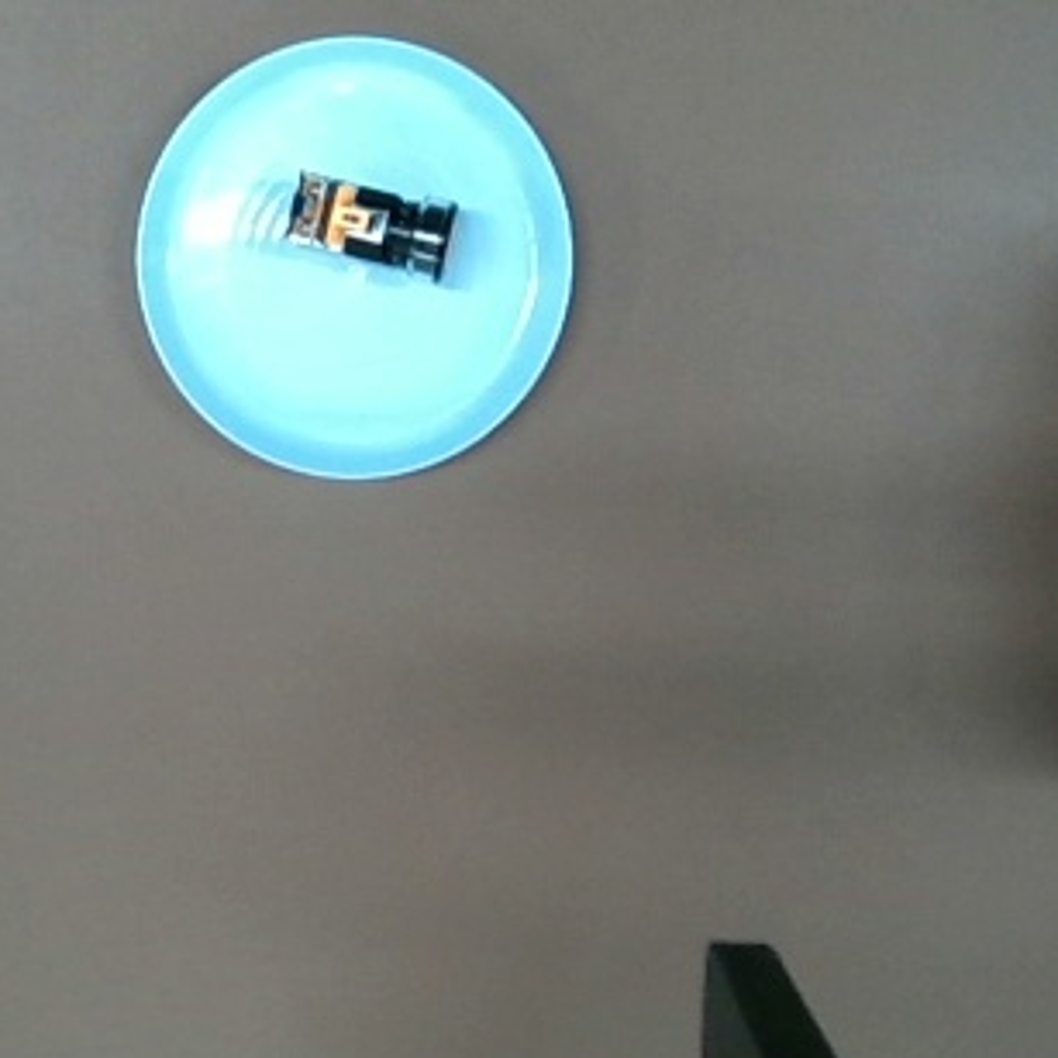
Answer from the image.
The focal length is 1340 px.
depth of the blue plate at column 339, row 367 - 59 centimeters
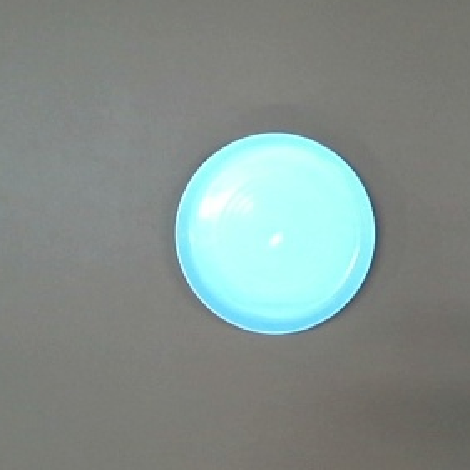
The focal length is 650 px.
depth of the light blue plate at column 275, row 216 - 61 centimeters
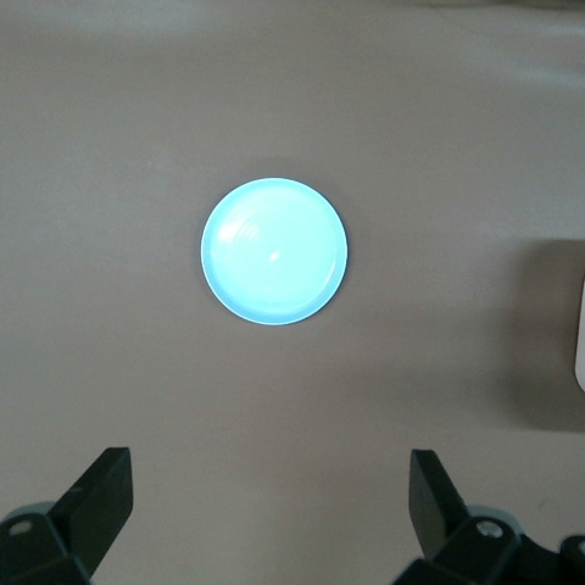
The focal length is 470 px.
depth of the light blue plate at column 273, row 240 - 61 centimeters
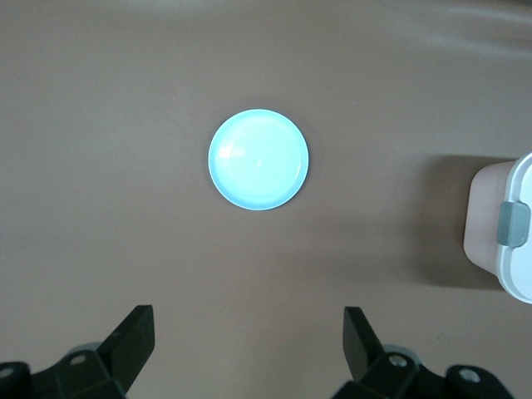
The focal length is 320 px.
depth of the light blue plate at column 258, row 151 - 61 centimeters
